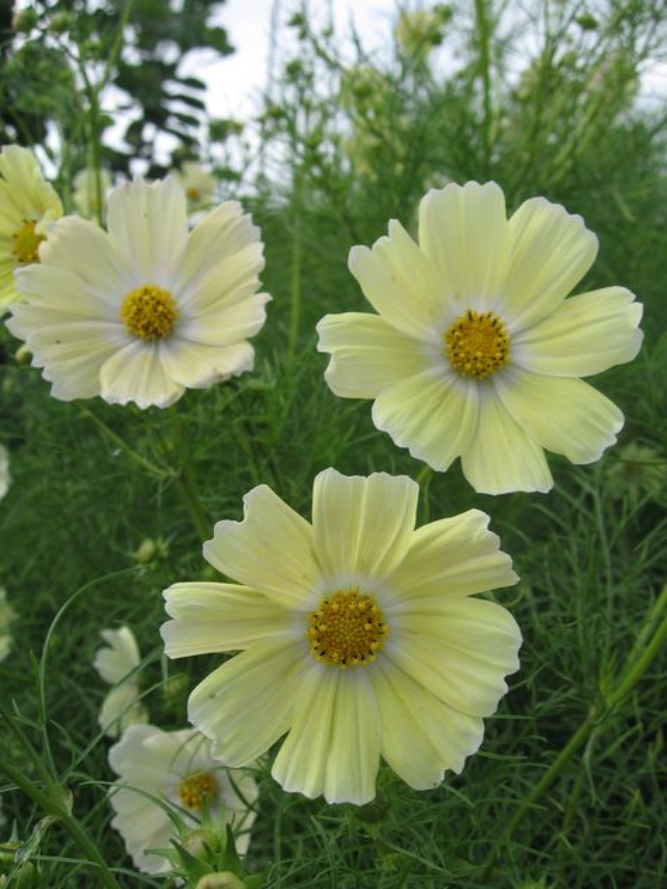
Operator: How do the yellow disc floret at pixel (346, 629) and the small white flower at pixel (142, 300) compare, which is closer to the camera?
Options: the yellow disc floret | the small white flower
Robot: the yellow disc floret
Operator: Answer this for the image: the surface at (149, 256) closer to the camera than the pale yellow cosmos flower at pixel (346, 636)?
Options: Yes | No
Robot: No
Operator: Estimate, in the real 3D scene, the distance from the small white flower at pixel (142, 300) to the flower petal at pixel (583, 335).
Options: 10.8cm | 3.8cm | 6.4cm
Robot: 10.8cm
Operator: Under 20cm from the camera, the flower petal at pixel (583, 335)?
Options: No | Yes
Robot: No
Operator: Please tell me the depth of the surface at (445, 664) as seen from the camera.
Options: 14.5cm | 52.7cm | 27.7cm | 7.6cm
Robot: 27.7cm
